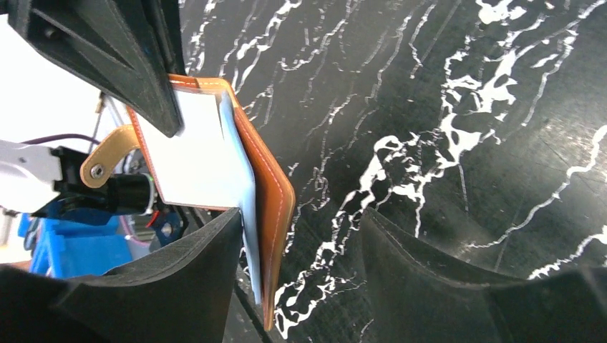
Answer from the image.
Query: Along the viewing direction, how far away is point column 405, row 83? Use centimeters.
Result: 23.3
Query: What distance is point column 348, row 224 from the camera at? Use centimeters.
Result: 26.0
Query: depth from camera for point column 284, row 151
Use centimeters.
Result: 30.9
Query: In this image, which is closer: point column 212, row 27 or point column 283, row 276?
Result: point column 283, row 276
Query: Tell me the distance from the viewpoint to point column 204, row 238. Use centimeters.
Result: 10.1
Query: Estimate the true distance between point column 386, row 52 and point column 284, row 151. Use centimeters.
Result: 13.0
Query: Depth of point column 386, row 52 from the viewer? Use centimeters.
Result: 24.3
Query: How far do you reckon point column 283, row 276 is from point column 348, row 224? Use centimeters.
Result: 9.4
